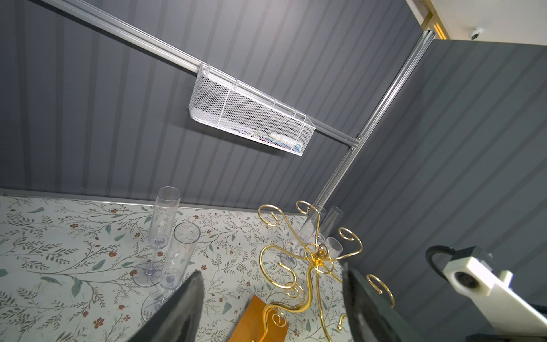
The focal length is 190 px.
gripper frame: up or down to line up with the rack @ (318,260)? It's down.
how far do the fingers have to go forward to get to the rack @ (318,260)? I'd say 0.167 metres.
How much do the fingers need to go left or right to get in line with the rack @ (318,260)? Estimate: 0.078 metres to the right.
